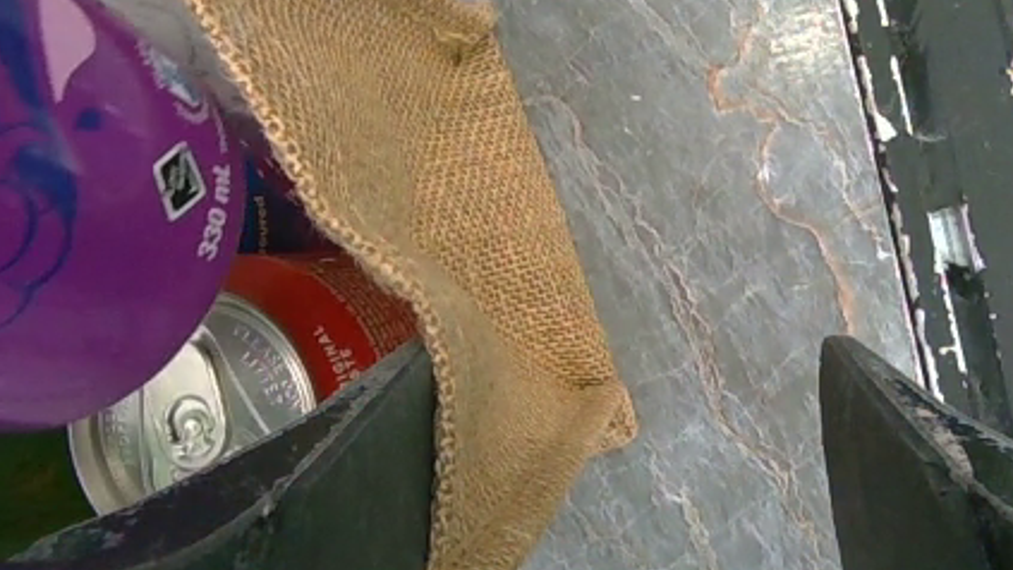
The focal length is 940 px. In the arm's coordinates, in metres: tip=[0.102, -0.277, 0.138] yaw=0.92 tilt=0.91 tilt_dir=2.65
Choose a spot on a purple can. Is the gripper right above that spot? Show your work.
Purple can: at (53, 183)
Going straight down, the gripper lands at: (728, 308)
Offset right in the image ≈ -0.062 m
Offset up in the image ≈ 0.025 m
Image right, in the arm's axes = (cos(yaw), sin(yaw)) = (cos(0.92), sin(0.92)) = (0.606, 0.796)
Image up, in the arm's axes = (-sin(yaw), cos(yaw)) = (-0.796, 0.606)
Move = offset right × image right + offset up × image up = -0.062 × (0.606, 0.796) + 0.025 × (-0.796, 0.606) = (-0.057, -0.034) m
Goal = tip + move = (0.102, -0.277) + (-0.057, -0.034) = (0.045, -0.311) m
Distance to move = √((-0.057)² + (-0.034)²) = 0.066 m
Lined up (within 0.02 m)? 0.066 ≥ 0.02, so no
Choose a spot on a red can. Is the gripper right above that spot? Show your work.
Red can: at (322, 298)
Going straight down, the gripper lands at: (728, 308)
Offset right in the image ≈ -0.070 m
Offset up in the image ≈ 0.007 m
Image right, in the arm's axes = (cos(yaw), sin(yaw)) = (cos(0.92), sin(0.92)) = (0.606, 0.796)
Image up, in the arm's axes = (-sin(yaw), cos(yaw)) = (-0.796, 0.606)
Move = offset right × image right + offset up × image up = -0.070 × (0.606, 0.796) + 0.007 × (-0.796, 0.606) = (-0.048, -0.051) m
Goal = tip + move = (0.102, -0.277) + (-0.048, -0.051) = (0.054, -0.328) m
Distance to move = √((-0.048)² + (-0.051)²) = 0.070 m
Lined up (within 0.02 m)? 0.070 ≥ 0.02, so no
